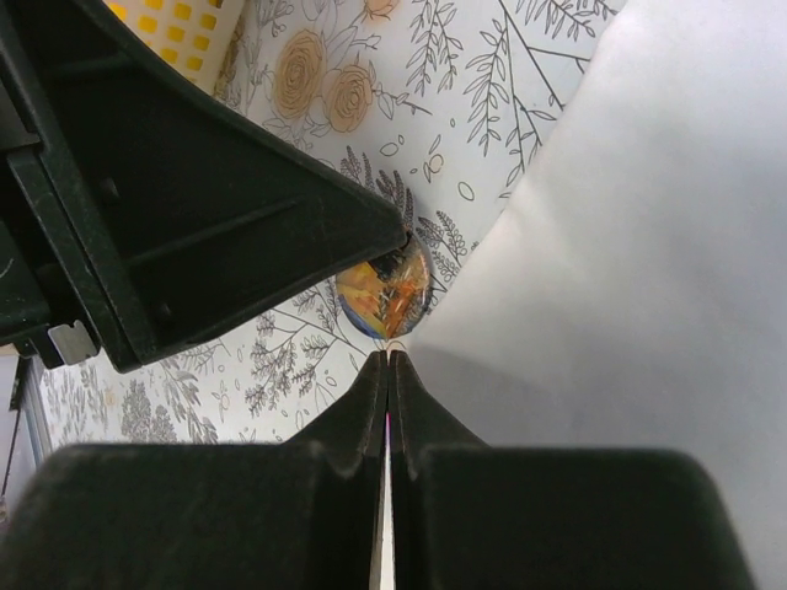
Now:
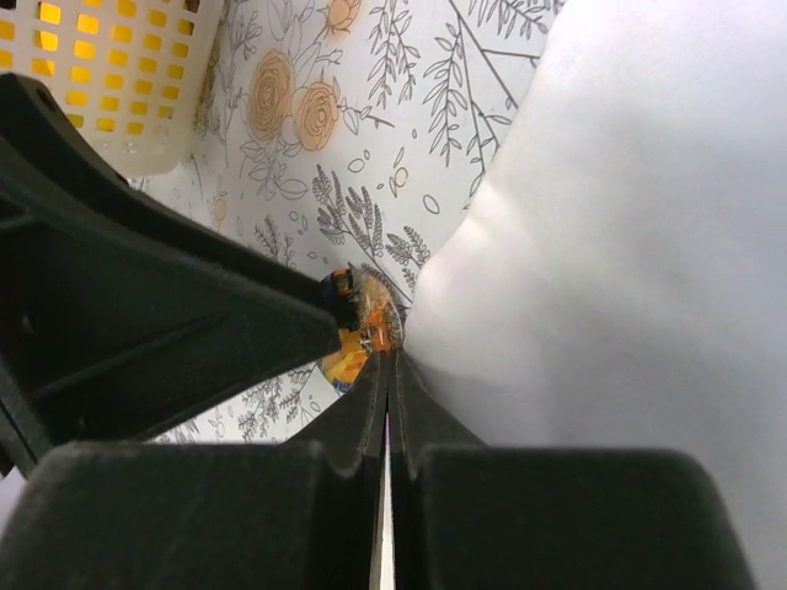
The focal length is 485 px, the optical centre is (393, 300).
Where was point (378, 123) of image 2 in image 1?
[414, 110]
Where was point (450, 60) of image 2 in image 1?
[494, 55]
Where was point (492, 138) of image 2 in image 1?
[532, 132]
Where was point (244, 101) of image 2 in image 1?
[269, 78]
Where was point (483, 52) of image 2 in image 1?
[529, 49]
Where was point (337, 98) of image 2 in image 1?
[372, 83]
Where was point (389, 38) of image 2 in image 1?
[431, 28]
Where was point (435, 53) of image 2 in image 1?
[479, 46]
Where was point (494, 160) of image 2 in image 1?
[535, 154]
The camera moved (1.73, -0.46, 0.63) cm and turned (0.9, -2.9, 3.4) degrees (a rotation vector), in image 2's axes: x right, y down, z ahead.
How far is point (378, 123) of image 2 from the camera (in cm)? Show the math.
In image 1: (414, 110)
Lens distortion: small
Without the rotation = (414, 110) rotated by (-0.9, 2.9, -3.4) degrees = (427, 117)
Shift in x = 427 - 378 = 49 px
Pixels from centre = 427 - 393 = 34 px
Depth = (focal length * move right - pixels from centre * move ahead) / shift = (485 * 1.73 - 34 * 0.63) / 49 = (839.05 - 21.42) / 49 = 817.63 / 49 = 16.7 cm
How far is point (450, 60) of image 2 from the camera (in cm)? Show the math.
In image 1: (494, 55)
Lens distortion: small
Without the rotation = (494, 55) rotated by (-0.9, 2.9, -3.4) degrees = (504, 56)
Shift in x = 504 - 450 = 54 px
Pixels from centre = 504 - 393 = 111 px
Depth = (focal length * move right - pixels from centre * move ahead) / shift = (485 * 1.73 - 111 * 0.63) / 54 = (839.05 - 69.93) / 54 = 769.12 / 54 = 14.2 cm
